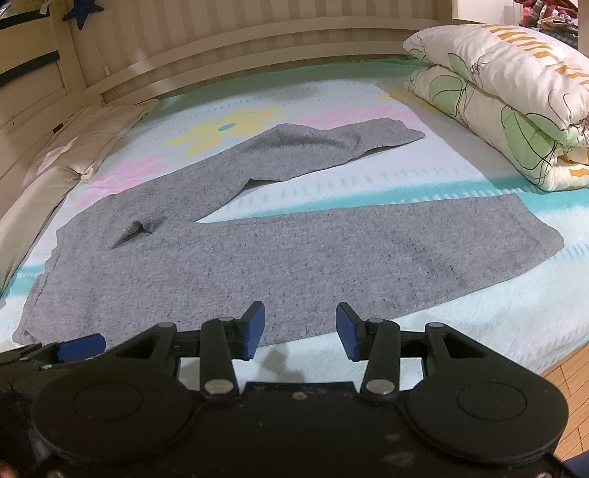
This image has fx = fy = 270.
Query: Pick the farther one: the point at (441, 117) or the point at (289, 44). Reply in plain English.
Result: It's the point at (289, 44).
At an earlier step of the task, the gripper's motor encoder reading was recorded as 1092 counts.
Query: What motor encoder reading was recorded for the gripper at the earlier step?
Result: The recorded motor encoder reading was 1092 counts.
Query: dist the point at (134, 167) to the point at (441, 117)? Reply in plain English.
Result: Estimated: 32.7 inches.
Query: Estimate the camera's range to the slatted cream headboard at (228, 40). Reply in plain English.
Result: Close to 38.9 inches.
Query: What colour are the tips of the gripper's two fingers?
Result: Dark blue.
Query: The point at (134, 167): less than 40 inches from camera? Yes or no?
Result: yes
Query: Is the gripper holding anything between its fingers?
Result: No, it is not.
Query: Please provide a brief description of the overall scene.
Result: A pair of trousers lies spread out on a bed covered with a floral-patterned sheet, with a pillow on the left and folded bedding on the right. A cream-coloured bed frame stands behind, and a black gripper with two fingers is visible in the foreground.
